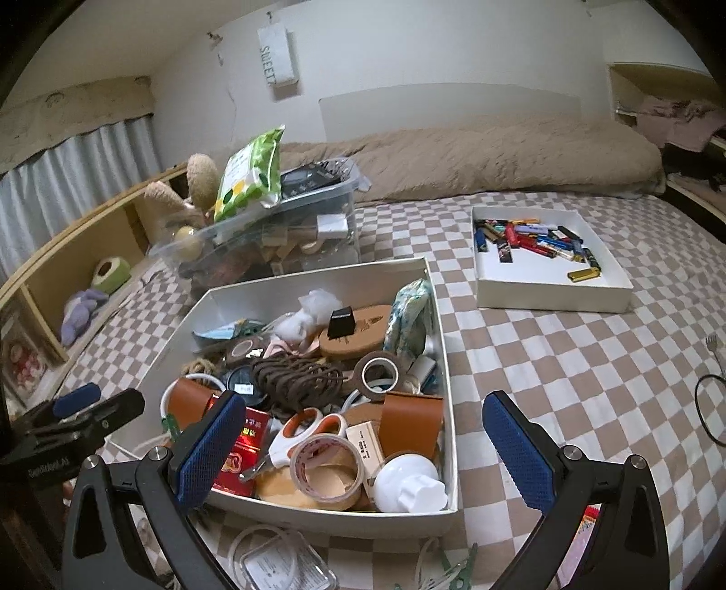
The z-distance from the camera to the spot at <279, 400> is 0.227 meters.
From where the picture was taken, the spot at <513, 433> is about 0.079 meters away.
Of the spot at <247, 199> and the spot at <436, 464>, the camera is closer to the spot at <436, 464>.
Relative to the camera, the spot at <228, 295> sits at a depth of 0.361 meters.
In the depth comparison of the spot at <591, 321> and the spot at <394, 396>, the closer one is the spot at <394, 396>.
